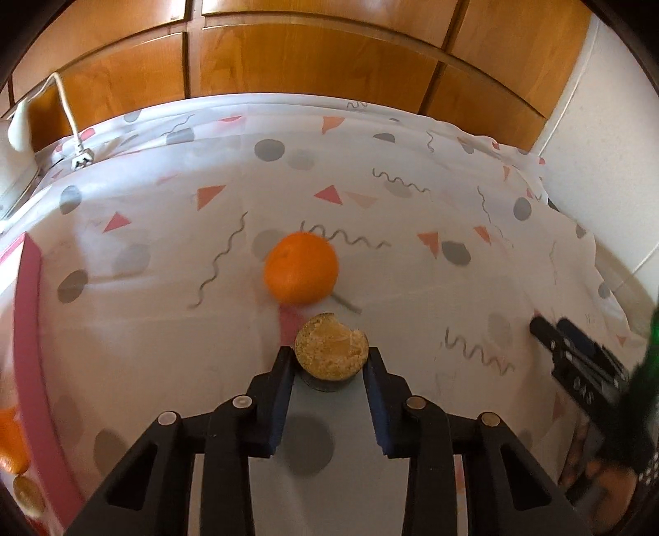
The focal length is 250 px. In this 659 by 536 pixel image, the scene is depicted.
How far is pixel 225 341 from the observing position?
4.79 inches

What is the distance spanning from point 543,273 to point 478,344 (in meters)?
0.172

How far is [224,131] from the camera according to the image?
0.200 m

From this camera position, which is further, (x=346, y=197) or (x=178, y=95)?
(x=178, y=95)

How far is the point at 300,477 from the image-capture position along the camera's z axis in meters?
0.091

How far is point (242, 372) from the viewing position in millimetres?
115

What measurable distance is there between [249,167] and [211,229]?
0.274 ft

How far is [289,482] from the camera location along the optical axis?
0.089m

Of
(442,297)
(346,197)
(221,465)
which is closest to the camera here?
(221,465)

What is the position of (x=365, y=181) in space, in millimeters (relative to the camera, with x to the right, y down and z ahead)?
(37, -102, 228)

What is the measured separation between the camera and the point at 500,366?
14.3cm

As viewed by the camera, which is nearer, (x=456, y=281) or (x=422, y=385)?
(x=422, y=385)

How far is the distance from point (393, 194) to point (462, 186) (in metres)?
0.096

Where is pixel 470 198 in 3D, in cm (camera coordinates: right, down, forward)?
(16.5, -10.3, 24.5)

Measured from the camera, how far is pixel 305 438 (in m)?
0.103

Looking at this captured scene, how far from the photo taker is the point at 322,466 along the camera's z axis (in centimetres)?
9.6

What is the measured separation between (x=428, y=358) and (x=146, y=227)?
8.46 inches
